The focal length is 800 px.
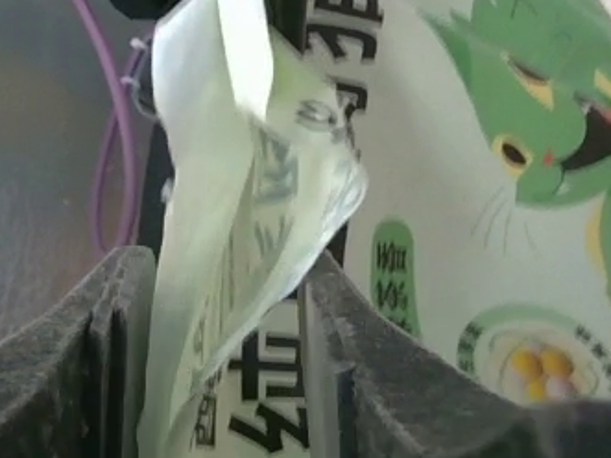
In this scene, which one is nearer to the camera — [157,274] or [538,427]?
[538,427]

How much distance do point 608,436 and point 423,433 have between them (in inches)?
1.33

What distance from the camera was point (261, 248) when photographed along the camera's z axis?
0.423 ft

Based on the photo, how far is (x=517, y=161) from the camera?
0.209 meters

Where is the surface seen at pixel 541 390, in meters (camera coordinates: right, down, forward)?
(0.052, 0.036, 0.186)

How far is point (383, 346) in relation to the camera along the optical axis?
9.8 cm

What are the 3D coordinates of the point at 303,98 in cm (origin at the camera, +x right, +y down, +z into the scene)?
(0.0, -2.2, 13.6)

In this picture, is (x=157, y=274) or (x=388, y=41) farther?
(x=388, y=41)

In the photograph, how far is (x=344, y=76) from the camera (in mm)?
197

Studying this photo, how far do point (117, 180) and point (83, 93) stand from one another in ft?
0.378

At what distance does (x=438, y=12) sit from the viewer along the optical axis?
0.220 m

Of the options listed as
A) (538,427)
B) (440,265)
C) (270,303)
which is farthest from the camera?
(440,265)

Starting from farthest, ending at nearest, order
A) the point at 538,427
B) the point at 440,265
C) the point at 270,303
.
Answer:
the point at 440,265, the point at 270,303, the point at 538,427

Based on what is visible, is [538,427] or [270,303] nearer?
[538,427]

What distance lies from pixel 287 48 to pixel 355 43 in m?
0.062

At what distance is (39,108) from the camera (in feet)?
2.153

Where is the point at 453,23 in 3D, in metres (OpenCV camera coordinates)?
(0.041, -0.057, 0.221)

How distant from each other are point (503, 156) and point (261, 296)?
0.104m

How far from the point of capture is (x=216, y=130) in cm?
13.5

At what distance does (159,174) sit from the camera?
51.8 centimetres

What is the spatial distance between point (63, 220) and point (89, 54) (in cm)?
15.4

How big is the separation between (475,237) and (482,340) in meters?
0.025

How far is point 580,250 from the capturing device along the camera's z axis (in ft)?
0.678
